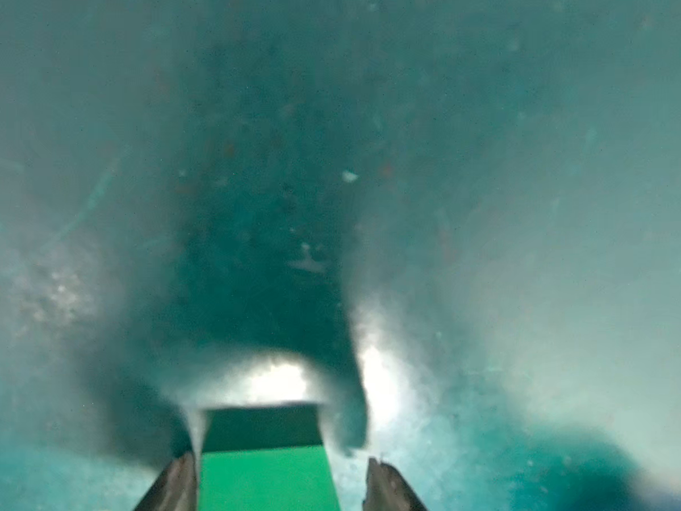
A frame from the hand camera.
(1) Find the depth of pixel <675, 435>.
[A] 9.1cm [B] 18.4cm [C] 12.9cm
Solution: C
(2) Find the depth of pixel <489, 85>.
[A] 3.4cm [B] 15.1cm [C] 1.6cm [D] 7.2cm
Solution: D
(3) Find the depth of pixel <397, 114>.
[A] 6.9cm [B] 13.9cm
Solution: A
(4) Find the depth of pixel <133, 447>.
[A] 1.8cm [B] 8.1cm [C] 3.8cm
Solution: B
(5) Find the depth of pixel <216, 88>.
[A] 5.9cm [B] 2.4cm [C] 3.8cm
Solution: A
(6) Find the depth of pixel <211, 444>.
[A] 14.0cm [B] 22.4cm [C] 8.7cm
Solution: C
